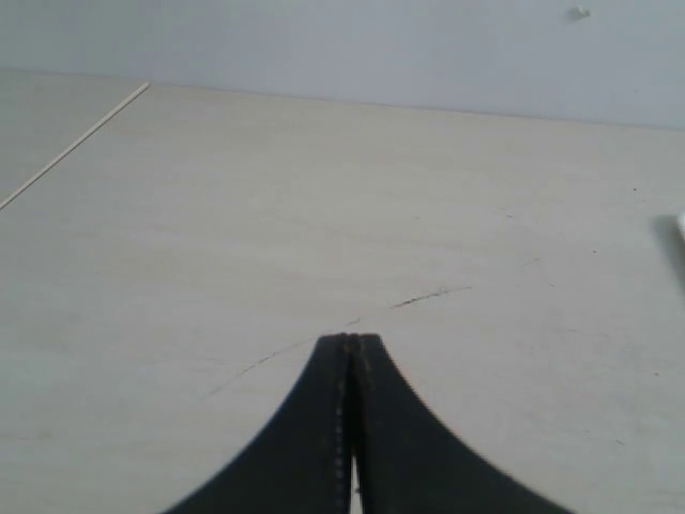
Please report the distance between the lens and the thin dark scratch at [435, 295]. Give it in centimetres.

Approx. 39.3 centimetres

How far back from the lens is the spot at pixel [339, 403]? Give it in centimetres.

Approx. 8.7 centimetres

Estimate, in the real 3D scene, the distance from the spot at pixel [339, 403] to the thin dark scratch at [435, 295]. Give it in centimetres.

Approx. 31.4 centimetres

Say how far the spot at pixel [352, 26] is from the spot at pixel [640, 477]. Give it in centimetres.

Approx. 51.9 centimetres

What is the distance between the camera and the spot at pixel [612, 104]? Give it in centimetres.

Approx. 63.0 centimetres

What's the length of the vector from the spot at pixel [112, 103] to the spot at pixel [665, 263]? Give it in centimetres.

Approx. 61.5 centimetres

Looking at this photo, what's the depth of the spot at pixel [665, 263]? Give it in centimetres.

Approx. 43.1 centimetres

